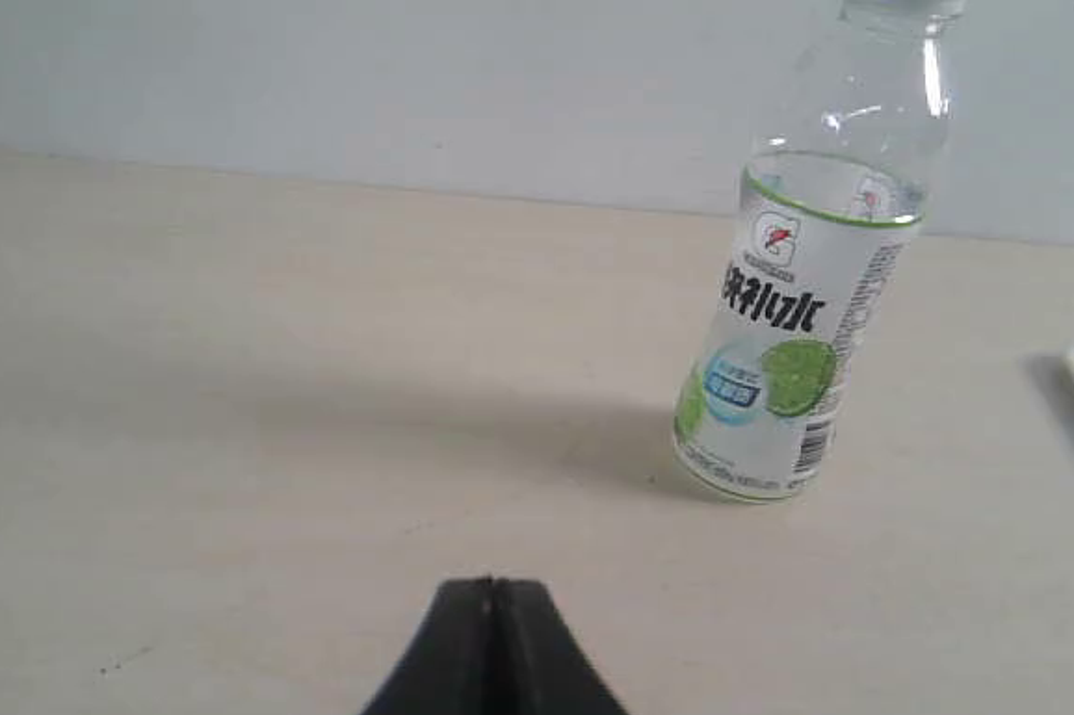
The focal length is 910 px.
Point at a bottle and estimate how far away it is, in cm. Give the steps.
Location: (794, 333)
Edge pixels: (739, 219), (896, 264)
Apparent size = √((896 − 739)² + (264 − 219)²) = 163 px
Physical size ≈ 5.8 cm
Distance = focal length × physical size ÷ apparent size = 910 × 5.8 ÷ 163 = 32.4 cm
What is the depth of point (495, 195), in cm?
65.4
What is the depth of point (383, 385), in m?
0.46
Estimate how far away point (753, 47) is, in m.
0.59
